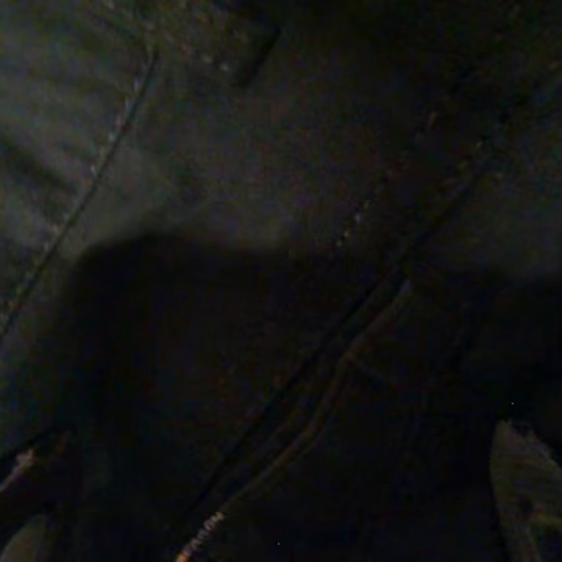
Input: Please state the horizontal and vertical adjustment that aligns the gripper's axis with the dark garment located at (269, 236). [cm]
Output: left: 0.4cm; up: 3.0cm
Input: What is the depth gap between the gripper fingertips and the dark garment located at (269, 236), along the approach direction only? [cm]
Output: about 4.1cm
